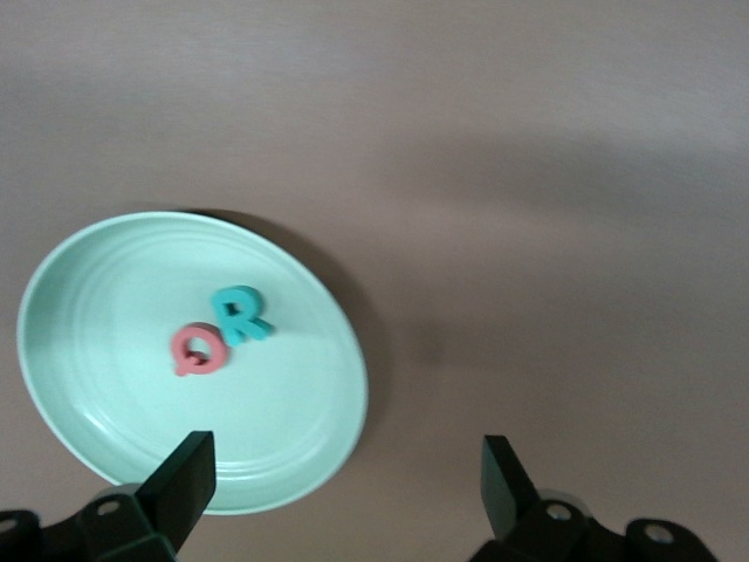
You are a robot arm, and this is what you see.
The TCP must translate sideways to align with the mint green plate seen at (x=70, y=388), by 18.0 centimeters to the left.
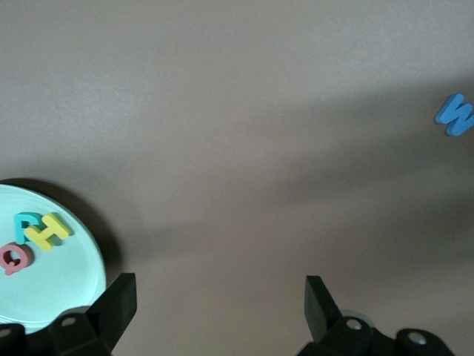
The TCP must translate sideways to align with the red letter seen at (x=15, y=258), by 23.9 centimeters to the left.
